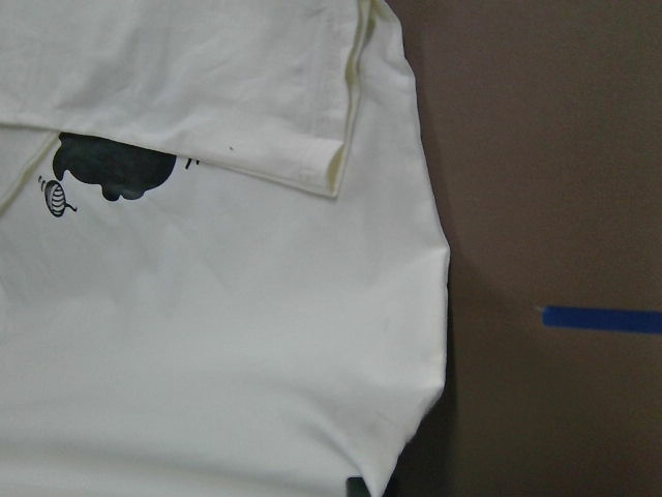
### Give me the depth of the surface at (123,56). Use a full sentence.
The z-distance from the camera to the surface at (123,56) is 321 millimeters.

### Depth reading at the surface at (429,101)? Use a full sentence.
Seen from the camera, the surface at (429,101) lies at a depth of 232 millimeters.

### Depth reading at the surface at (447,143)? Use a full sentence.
The distance from the camera to the surface at (447,143) is 232 millimeters.

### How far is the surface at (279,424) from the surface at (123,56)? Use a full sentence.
Taking depth into account, the surface at (279,424) and the surface at (123,56) are 260 millimeters apart.

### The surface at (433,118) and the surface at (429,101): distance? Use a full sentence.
A string stretched from the surface at (433,118) to the surface at (429,101) would measure 8 millimeters.

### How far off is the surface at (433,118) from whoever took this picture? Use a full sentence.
From where the picture was taken, the surface at (433,118) is about 233 millimeters away.

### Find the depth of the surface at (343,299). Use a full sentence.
The surface at (343,299) appears at a camera distance of 279 millimeters.

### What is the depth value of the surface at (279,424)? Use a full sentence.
The depth of the surface at (279,424) is 281 millimeters.

